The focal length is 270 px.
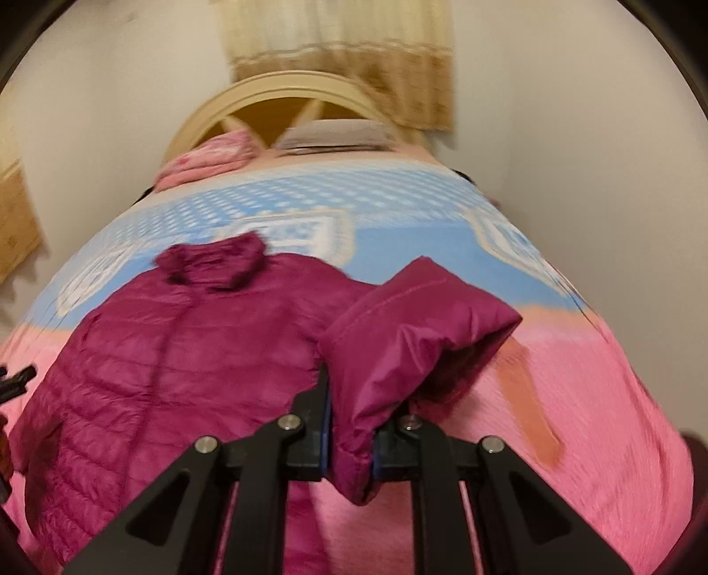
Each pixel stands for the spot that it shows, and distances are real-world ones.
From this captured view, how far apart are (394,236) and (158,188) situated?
143.2 centimetres

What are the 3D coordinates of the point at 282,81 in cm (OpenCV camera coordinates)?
(-39.4, -137.0, 124.0)

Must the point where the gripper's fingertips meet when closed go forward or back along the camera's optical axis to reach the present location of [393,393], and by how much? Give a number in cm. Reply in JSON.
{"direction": "back", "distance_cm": 5.5}

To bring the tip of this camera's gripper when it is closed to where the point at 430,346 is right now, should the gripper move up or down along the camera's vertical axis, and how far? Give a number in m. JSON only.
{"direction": "up", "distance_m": 0.023}

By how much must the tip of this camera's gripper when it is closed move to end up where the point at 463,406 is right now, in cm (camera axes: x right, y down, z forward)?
(12.1, 7.2, 11.7)

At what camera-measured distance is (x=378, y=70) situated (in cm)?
122.1

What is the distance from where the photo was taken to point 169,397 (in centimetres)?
24.8

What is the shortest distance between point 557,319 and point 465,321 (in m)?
0.389

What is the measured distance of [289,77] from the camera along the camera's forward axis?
1222mm

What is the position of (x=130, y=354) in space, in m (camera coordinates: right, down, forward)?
(-0.290, 0.071, 0.275)

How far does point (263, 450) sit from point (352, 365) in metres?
0.039

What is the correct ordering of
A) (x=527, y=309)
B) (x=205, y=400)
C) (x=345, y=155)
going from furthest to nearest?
(x=345, y=155)
(x=527, y=309)
(x=205, y=400)

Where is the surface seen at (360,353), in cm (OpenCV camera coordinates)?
(0.5, 1.7, 8.7)

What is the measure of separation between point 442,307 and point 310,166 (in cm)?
112.5

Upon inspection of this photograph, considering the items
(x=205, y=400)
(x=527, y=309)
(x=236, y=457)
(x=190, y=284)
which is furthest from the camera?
(x=190, y=284)

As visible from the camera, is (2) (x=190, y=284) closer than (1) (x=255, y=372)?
No

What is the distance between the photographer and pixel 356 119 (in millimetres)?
1413

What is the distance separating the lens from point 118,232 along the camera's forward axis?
0.777 m

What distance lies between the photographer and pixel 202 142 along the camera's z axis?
1.459 meters

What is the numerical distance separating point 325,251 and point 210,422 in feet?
1.187

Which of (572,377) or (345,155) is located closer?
(572,377)

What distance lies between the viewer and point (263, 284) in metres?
0.389

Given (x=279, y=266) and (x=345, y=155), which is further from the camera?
(x=345, y=155)

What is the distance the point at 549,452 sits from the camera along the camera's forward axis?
0.185 m

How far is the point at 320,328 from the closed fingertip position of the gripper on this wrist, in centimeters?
17.7

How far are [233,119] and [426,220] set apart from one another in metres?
1.592

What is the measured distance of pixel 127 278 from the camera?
19.20 inches
